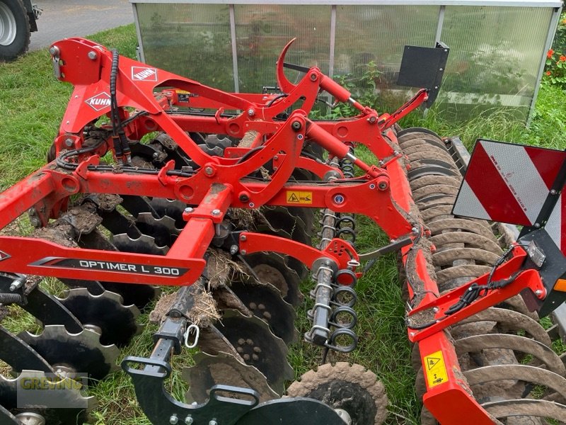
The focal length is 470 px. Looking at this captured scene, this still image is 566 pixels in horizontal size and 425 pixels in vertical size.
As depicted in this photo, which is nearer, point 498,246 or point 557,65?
point 498,246

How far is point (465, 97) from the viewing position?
5.89m

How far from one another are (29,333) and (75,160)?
3.49ft

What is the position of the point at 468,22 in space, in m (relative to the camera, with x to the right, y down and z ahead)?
(2.16, -2.21, 5.45)

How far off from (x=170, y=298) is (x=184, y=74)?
4658mm

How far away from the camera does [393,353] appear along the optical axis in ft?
9.74

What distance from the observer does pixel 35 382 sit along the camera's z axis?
2.19 metres

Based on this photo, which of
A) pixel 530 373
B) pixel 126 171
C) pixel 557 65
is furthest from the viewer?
pixel 557 65

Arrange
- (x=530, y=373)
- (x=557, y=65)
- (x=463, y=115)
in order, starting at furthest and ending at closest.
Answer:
(x=557, y=65), (x=463, y=115), (x=530, y=373)

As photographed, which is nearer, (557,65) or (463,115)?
(463,115)

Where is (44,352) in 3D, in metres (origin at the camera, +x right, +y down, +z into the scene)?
(-1.24, 0.73, 2.44)

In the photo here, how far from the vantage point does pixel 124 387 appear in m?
2.72

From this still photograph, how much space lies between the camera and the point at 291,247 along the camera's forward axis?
2.47 m

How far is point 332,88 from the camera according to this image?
3.43m

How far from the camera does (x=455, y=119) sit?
598 centimetres

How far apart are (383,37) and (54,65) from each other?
4021 millimetres

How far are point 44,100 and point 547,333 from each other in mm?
7020

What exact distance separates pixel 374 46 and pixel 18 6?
6981mm

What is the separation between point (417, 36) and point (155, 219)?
396cm

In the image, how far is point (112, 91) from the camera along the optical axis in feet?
8.57

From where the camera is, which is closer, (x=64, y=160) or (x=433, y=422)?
(x=433, y=422)

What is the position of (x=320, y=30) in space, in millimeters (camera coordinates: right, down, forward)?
(454, -2186, 5633)

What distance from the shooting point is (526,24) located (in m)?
5.39
